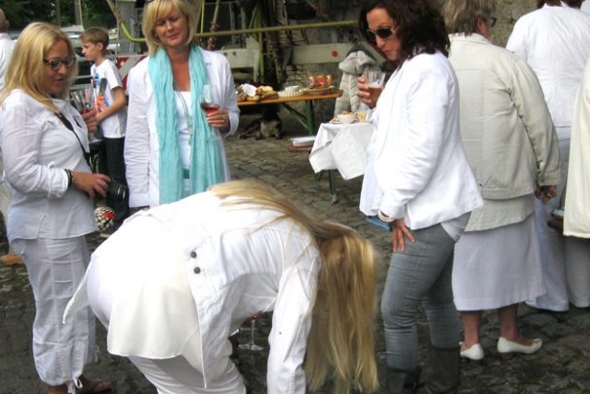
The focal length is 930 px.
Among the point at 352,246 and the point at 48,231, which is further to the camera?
the point at 48,231

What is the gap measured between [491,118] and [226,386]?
2181 millimetres

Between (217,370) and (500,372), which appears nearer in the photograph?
(217,370)

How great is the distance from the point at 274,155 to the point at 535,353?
25.3 feet

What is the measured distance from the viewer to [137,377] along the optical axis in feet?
15.7

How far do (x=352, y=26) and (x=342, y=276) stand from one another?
436 inches

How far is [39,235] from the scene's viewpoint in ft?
13.3

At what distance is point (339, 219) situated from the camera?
812 centimetres

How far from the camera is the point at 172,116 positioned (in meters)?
4.32

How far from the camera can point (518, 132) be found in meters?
4.50

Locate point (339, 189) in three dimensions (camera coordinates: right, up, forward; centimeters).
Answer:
(45, 8, 942)

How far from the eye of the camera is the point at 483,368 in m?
4.64

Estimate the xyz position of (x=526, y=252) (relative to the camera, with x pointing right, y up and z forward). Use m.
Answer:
(1.18, -0.28, 4.77)

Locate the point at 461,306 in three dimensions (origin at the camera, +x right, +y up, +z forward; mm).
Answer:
(835, -549, 4680)

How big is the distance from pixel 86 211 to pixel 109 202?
574 millimetres

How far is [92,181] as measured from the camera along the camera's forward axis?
4.05 m

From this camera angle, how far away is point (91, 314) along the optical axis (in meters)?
4.41

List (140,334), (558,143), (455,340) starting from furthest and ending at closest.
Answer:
(558,143) > (455,340) > (140,334)

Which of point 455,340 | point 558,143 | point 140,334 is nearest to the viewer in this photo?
point 140,334

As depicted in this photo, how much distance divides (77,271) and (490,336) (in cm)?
229

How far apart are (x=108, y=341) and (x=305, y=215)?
700 millimetres

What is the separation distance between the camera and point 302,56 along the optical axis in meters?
14.2

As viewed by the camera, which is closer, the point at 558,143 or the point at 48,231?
the point at 48,231
